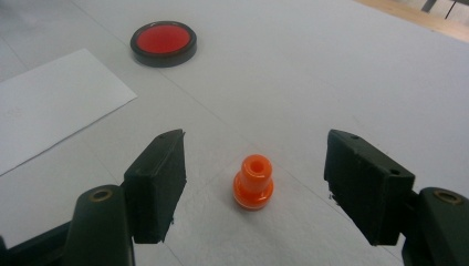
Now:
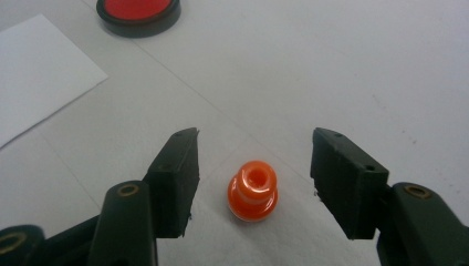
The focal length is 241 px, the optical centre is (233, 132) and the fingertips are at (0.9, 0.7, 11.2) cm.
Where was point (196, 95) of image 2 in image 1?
[208, 112]
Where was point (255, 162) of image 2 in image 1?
[255, 156]
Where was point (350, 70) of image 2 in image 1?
[334, 96]
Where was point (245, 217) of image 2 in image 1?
[247, 204]
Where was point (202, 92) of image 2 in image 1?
[213, 110]
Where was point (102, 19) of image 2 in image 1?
[134, 52]
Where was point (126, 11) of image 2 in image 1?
[153, 47]
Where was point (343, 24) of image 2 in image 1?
[329, 61]
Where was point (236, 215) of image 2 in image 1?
[240, 203]
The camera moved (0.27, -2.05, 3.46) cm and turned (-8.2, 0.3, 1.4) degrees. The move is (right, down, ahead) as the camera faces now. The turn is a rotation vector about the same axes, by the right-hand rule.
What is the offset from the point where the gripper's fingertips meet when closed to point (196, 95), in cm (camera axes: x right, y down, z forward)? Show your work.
Match in image 1: (208, 112)
Lens distortion: small
Without the rotation = (208, 112) rotated by (8.2, -0.3, -1.4) degrees = (205, 77)
Shift in y = 77 − 95 = -18 px
Pixels from centre = 77 − 132 = -55 px
Depth = (focal length × move down − pixels from centre × move ahead) ÷ shift = (241 × (-2.05) − (-55) × 3.46) ÷ (-18) = (-494.05 − (-190.3)) ÷ (-18) = -303.75 ÷ (-18) = 16.9 cm
Right of the camera = (x − centre x) × depth ÷ focal length = (196 − 233) × 16.9 ÷ 241 = -2.6 cm
Down from the camera = (y − centre y) × depth ÷ focal length = (95 − 132) × 16.9 ÷ 241 = -2.6 cm
Offset = (right, down, depth) − fingertips = (-2.6, -2.6, 16.9) − (0.9, 0.7, 11.2) = (-3.5, -3.3, 5.7) cm
If I closed now, would that point be between the fingertips? no
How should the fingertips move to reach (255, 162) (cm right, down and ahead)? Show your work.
Match in image 1: (255, 156)
Lens distortion: small
Without the rotation = (255, 156) rotated by (8.2, -0.3, -1.4) degrees = (254, 121)
Shift in y = 121 − 162 = -41 px
Pixels from centre = 121 − 132 = -11 px
Depth = (focal length × move down − pixels from centre × move ahead) ÷ shift = (241 × (-2.05) − (-11) × 3.46) ÷ (-41) = (-494.05 − (-38.06)) ÷ (-41) = -455.99 ÷ (-41) = 11.1 cm
Right of the camera = (x − centre x) × depth ÷ focal length = (255 − 233) × 11.1 ÷ 241 = 1.0 cm
Down from the camera = (y − centre y) × depth ÷ focal length = (162 − 132) × 11.1 ÷ 241 = 1.4 cm
Offset = (right, down, depth) − fingertips = (1.0, 1.4, 11.1) − (0.9, 0.7, 11.2) = (0.1, 0.7, -0.1) cm
If I closed now, would that point be between the fingertips? yes
